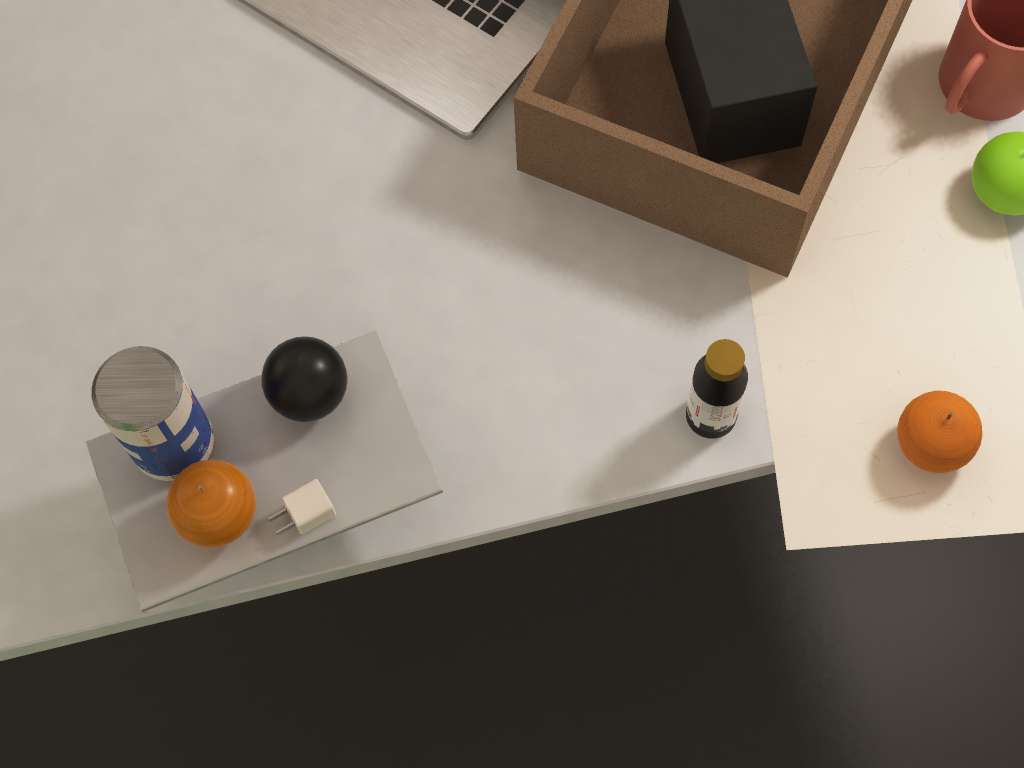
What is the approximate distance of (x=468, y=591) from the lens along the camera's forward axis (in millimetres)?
2018

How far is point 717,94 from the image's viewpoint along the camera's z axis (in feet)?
4.378

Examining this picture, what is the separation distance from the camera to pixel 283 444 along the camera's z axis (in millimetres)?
1255

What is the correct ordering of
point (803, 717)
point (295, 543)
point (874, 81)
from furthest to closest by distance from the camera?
1. point (803, 717)
2. point (874, 81)
3. point (295, 543)

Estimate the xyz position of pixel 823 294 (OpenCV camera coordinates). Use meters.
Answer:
(0.269, -0.077, 1.374)

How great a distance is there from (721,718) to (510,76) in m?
0.890

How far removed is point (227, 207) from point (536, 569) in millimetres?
775

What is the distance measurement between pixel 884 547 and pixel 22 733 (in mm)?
1105

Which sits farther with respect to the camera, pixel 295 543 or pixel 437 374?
pixel 437 374

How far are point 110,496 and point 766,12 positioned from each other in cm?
68.1

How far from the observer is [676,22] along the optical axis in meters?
1.399

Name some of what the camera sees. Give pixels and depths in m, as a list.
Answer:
- charger (306, 508): 1.210 m
- box (740, 75): 1.341 m

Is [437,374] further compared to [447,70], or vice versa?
[447,70]

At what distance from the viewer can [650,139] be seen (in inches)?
51.13

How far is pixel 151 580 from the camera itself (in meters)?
1.217

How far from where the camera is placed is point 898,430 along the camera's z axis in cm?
129.2

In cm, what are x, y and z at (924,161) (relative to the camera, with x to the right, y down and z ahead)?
(36.9, -19.9, 142.0)

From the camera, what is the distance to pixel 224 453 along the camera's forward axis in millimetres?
1254
